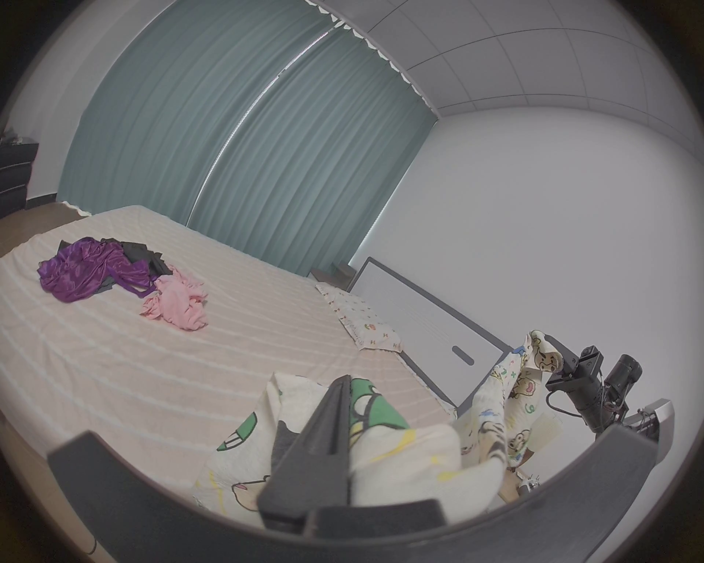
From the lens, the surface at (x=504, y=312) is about 33.4 in away.
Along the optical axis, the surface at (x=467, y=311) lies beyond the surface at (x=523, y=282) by 8.1 in.
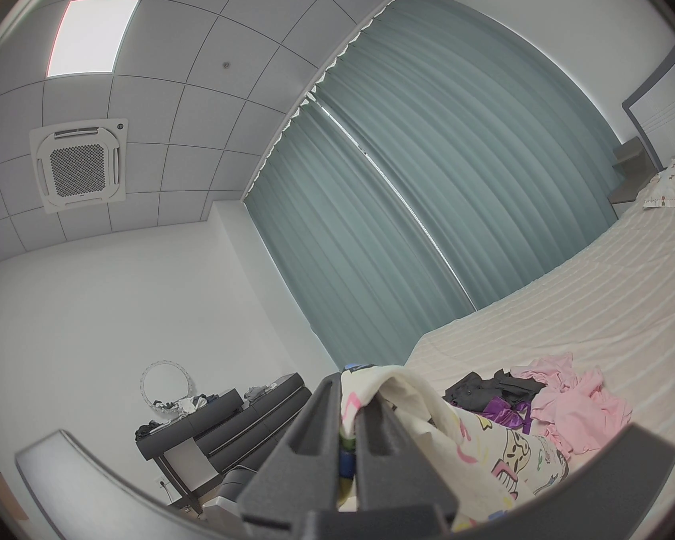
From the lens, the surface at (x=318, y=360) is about 88.7 in away.
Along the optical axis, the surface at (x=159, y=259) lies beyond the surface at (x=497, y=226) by 32.0 in.
